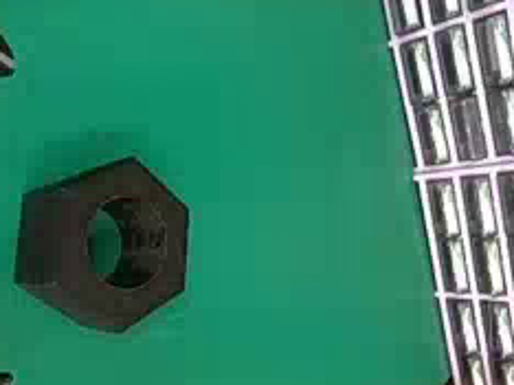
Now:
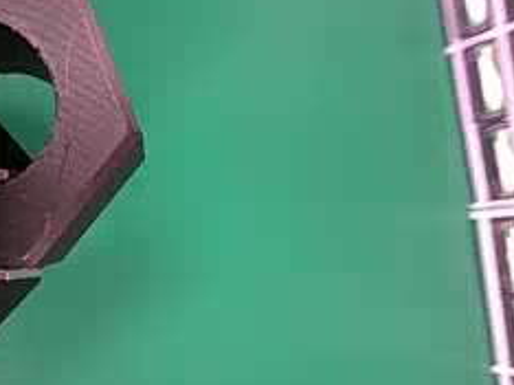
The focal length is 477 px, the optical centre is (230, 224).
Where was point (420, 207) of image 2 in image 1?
[376, 180]
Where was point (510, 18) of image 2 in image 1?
[437, 22]
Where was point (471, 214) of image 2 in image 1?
[413, 177]
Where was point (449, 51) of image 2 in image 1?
[390, 46]
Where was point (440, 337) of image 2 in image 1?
[395, 277]
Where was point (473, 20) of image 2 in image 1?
[408, 22]
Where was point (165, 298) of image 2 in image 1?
[214, 281]
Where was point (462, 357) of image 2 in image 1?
[411, 289]
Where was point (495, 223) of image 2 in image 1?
[431, 183]
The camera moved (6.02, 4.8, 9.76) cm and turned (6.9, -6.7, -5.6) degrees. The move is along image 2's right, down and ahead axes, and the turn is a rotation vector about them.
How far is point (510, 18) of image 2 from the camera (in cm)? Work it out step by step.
Same point in image 1: (437, 22)
Lens distortion: small
With the camera's turn undone = (437, 22) rotated by (-6.9, 6.7, 5.6) degrees = (514, 101)
Disparity in y = 101 − 18 = 83 px
Pixels from centre = 101 − 224 = -123 px
Depth = (focal length × move down − pixels from centre × move ahead) ÷ disparity = (477 × 4.8 − (-123) × 9.76) ÷ 83 = (2289.6 − (-1200.48)) ÷ 83 = 3490.08 ÷ 83 = 42.0 cm
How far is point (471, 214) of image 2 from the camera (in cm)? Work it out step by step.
Same point in image 1: (413, 177)
Lens distortion: small
With the camera's turn undone = (413, 177) rotated by (-6.9, 6.7, 5.6) degrees = (481, 255)
Disparity in y = 255 − 214 = 41 px
Pixels from centre = 255 − 224 = 31 px
Depth = (focal length × move down − pixels from centre × move ahead) ÷ disparity = (477 × 4.8 − 31 × 9.76) ÷ 41 = (2289.6 − 302.56) ÷ 41 = 1987.04 ÷ 41 = 48.5 cm
